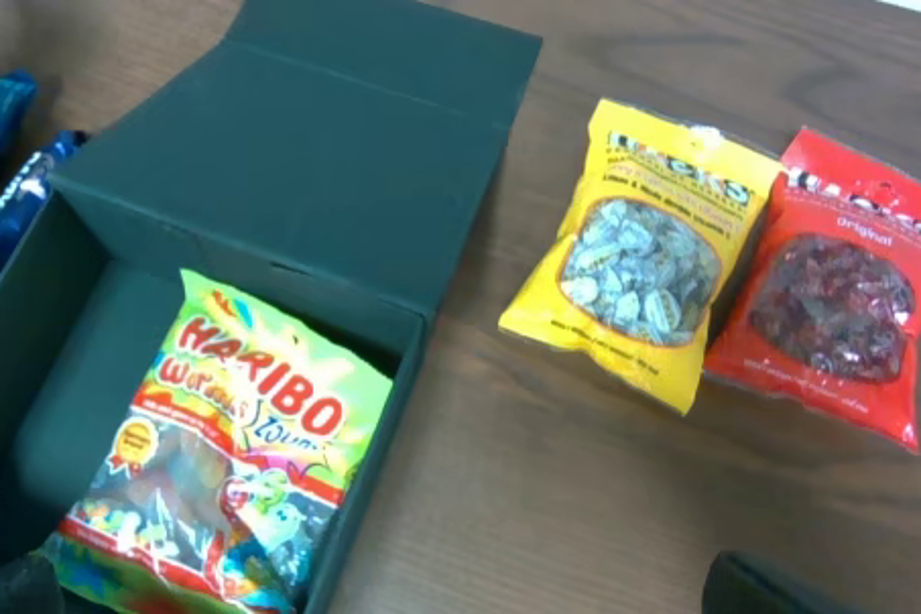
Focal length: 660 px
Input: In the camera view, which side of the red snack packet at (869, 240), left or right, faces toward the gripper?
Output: left
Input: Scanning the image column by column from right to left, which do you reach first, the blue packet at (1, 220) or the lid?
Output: the lid
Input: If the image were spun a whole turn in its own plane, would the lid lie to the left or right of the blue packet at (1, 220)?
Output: right
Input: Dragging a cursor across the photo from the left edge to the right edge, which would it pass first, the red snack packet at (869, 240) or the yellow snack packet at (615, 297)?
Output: the yellow snack packet
